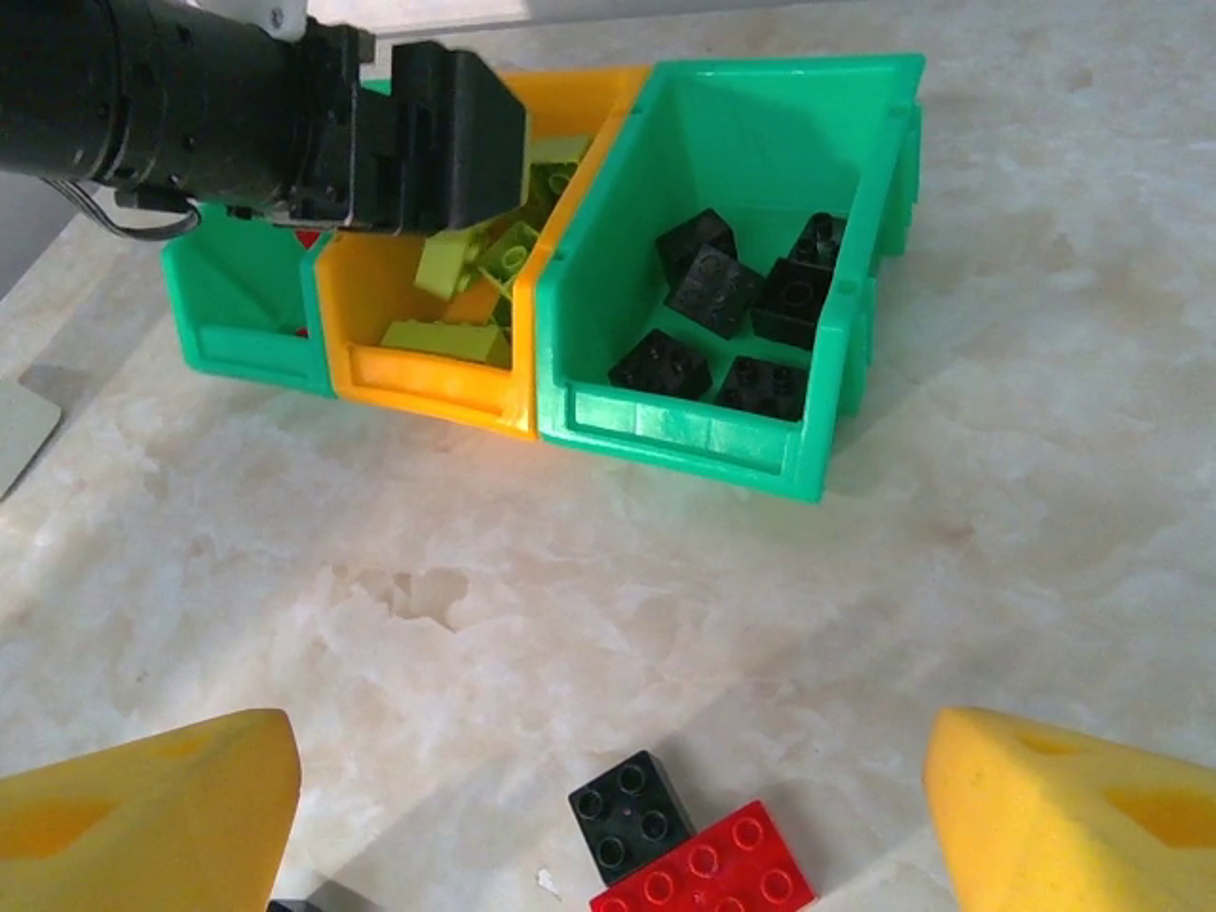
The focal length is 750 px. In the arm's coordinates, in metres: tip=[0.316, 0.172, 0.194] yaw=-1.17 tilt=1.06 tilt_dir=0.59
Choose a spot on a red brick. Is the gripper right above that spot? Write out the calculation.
Red brick: at (719, 869)
Where the gripper would land: (780, 864)
Gap right in the picture: about -0.018 m
Gap up in the picture: about -0.001 m
Picture right, in the arm's axes = (cos(yaw), sin(yaw)) = (cos(-1.17), sin(-1.17)) = (0.390, -0.921)
Picture up, in the arm's axes = (-sin(yaw), cos(yaw)) = (0.921, 0.390)
Move = gap right * picture right + gap up * picture up = -0.018 * (0.390, -0.921) + (-0.001) * (0.921, 0.390) = (-0.008, 0.016) m
New position = tip + move = (0.316, 0.172) + (-0.008, 0.016) = (0.308, 0.188) m
Distance to move = sqrt((-0.008)^2 + 0.016^2) = 0.018 m
Lined up (within 0.02 m)? 0.018 < 0.02, so yes
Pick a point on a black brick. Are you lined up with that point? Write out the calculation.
Black brick: at (635, 816)
Where the gripper would land: (780, 864)
Gap right in the picture: about -0.045 m
Gap up in the picture: about 0.015 m
Picture right, in the arm's axes = (cos(yaw), sin(yaw)) = (cos(-1.17), sin(-1.17)) = (0.390, -0.921)
Picture up, in the arm's axes = (-sin(yaw), cos(yaw)) = (0.921, 0.390)
Move = gap right * picture right + gap up * picture up = -0.045 * (0.390, -0.921) + 0.015 * (0.921, 0.390) = (-0.004, 0.047) m
New position = tip + move = (0.316, 0.172) + (-0.004, 0.047) = (0.312, 0.219) m
Distance to move = sqrt((-0.004)^2 + 0.047^2) = 0.047 m
Lined up (within 0.02 m)? 0.047 >= 0.02, so no
